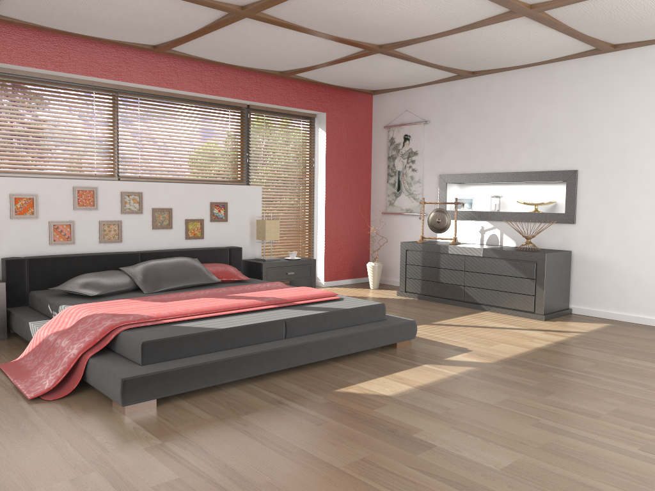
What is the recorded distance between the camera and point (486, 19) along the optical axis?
4.12 meters

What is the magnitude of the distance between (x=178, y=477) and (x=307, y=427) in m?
0.68

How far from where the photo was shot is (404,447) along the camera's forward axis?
2406mm

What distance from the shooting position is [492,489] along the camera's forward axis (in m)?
2.06

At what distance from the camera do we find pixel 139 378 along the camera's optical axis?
2.74m

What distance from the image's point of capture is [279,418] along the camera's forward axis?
2715 mm

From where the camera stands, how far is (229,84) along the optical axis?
19.3 ft

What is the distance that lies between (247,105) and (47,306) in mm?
3172

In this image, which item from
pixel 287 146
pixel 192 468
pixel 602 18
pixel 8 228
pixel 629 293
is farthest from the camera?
pixel 287 146

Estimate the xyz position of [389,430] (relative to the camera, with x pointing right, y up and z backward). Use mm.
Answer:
(284, -844, -2587)

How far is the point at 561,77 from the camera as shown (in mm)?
5446

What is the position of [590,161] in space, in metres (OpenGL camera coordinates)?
(2.45, 0.78, -5.27)

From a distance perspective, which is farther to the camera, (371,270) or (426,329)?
(371,270)

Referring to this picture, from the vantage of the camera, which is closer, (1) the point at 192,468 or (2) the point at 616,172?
(1) the point at 192,468

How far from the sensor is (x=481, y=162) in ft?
20.1

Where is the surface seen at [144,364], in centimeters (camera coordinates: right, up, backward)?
(-94, -61, -292)

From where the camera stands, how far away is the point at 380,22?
4046 millimetres

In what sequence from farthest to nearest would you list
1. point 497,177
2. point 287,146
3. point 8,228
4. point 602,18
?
point 287,146 > point 497,177 > point 8,228 > point 602,18

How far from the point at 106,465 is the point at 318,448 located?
2.76ft

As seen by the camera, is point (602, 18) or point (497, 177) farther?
point (497, 177)

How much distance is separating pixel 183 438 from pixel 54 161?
3.44 m

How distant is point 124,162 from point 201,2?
2.14m

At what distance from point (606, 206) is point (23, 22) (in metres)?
5.11
